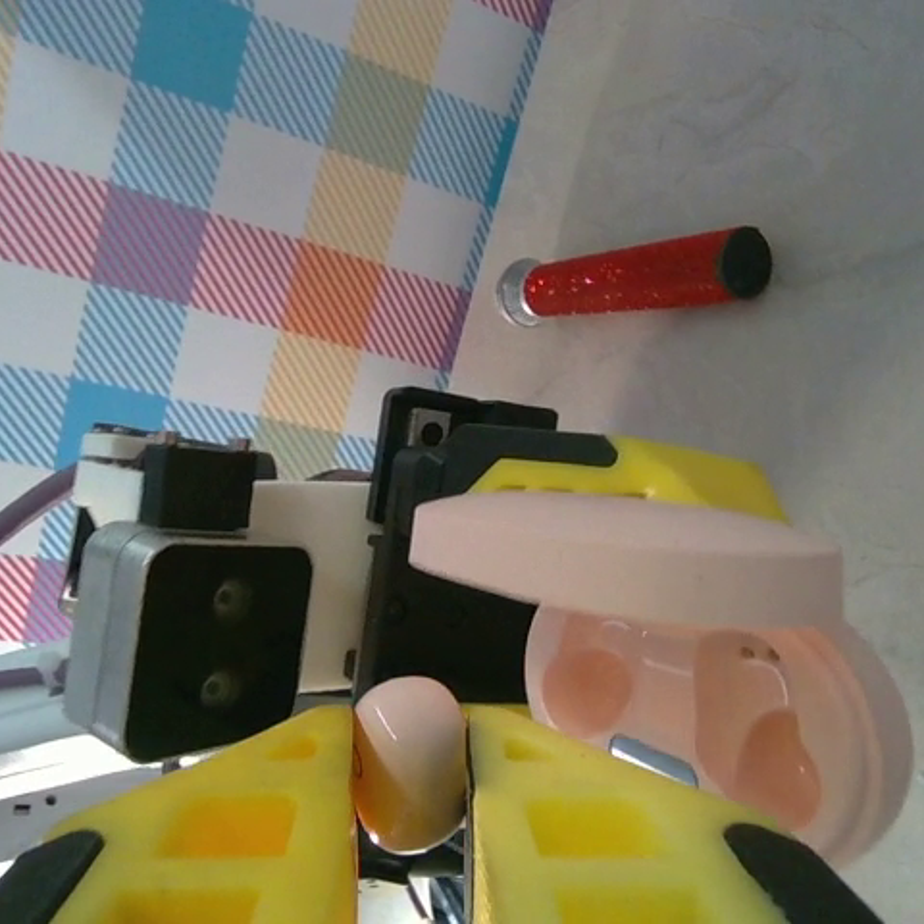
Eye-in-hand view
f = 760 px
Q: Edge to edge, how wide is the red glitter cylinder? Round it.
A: 4 cm
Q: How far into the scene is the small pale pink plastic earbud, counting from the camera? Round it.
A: 8 cm
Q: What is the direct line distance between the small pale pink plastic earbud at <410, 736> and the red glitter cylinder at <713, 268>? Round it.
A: 37 cm
